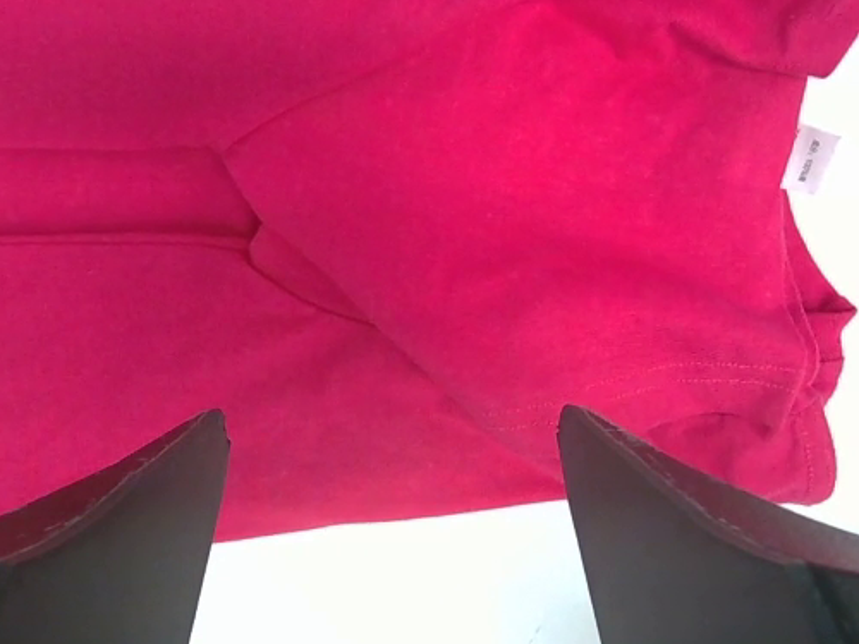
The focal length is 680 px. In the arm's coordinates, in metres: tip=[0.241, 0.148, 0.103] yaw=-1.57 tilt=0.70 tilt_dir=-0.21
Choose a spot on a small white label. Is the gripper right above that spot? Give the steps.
Small white label: pixel (813, 151)
Where the gripper would land: (349, 333)
Offset right in the image: about 0.168 m
Offset up in the image: about 0.065 m
Image right, in the arm's axes = (cos(yaw), sin(yaw)) = (cos(-1.57), sin(-1.57)) = (0.001, -1.000)
Image up, in the arm's axes = (-sin(yaw), cos(yaw)) = (1.000, 0.001)
Move = offset right * image right + offset up * image up = 0.168 * (0.001, -1.000) + 0.065 * (1.000, 0.001) = (0.065, -0.168) m
Target = tip + move = (0.241, 0.148) + (0.065, -0.168) = (0.306, -0.020) m
Distance to move = sqrt(0.065^2 + (-0.168)^2) = 0.180 m
Lined up (within 0.02 m)? 0.180 >= 0.02, so no
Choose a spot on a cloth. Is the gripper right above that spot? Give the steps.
Cloth: pixel (385, 194)
Where the gripper would land: (349, 333)
Offset right in the image: about 0.012 m
Offset up in the image: about 0.049 m
Image right, in the arm's axes = (cos(yaw), sin(yaw)) = (cos(-1.57), sin(-1.57)) = (0.001, -1.000)
Image up, in the arm's axes = (-sin(yaw), cos(yaw)) = (1.000, 0.001)
Move = offset right * image right + offset up * image up = 0.012 * (0.001, -1.000) + 0.049 * (1.000, 0.001) = (0.049, -0.012) m
Target = tip + move = (0.241, 0.148) + (0.049, -0.012) = (0.290, 0.136) m
Distance to move = sqrt(0.049^2 + (-0.012)^2) = 0.050 m
Lined up (within 0.02 m)? 0.050 >= 0.02, so no
